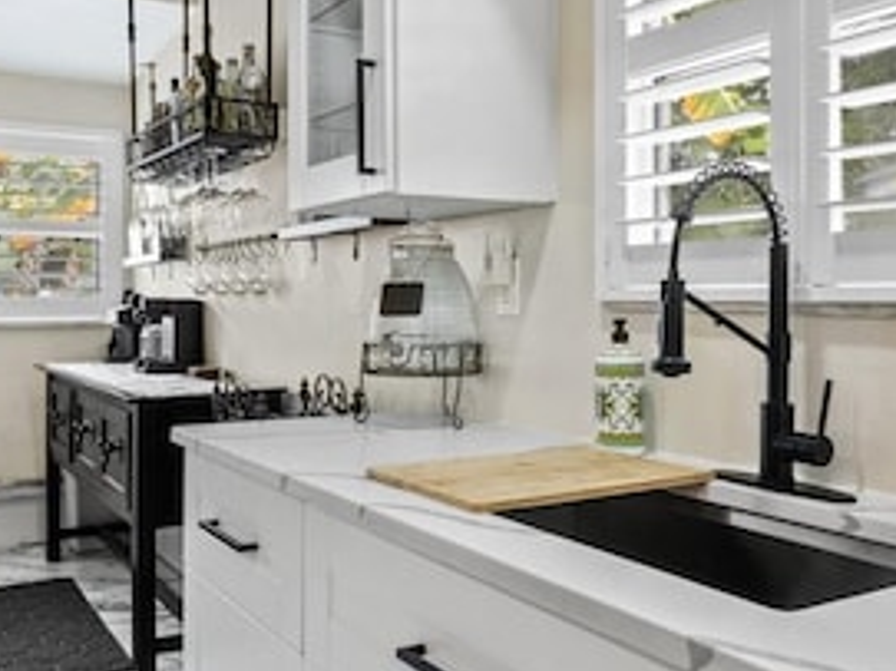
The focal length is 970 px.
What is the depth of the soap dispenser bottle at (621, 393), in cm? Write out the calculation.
Endpoints: (622, 316), (621, 450)
True size ≈ 24.2 cm
Apparent size = √((622 - 621)² + (450 - 316)²) = 134 px
Distance = focal length · true size / apparent size = 970 · 24.2 / 134 = 175.2 cm
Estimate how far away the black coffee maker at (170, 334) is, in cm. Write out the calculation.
Endpoints: (170, 297), (170, 371)
True size ≈ 29.7 cm
Apparent size = 371 - 297 = 74 px
Distance = focal length · true size / apparent size = 970 · 29.7 / 74 = 389.3 cm
